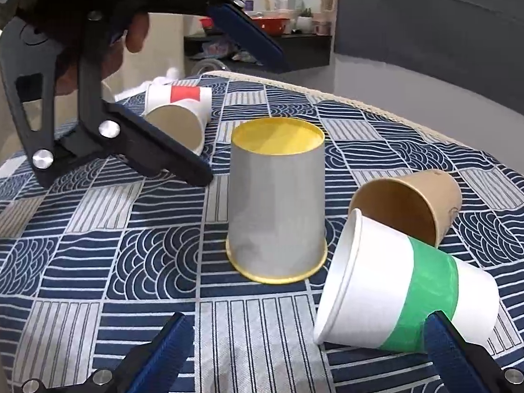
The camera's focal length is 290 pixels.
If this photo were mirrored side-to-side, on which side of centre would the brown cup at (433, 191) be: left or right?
Left.
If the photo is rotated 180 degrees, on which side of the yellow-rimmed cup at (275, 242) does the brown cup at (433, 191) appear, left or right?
Left.
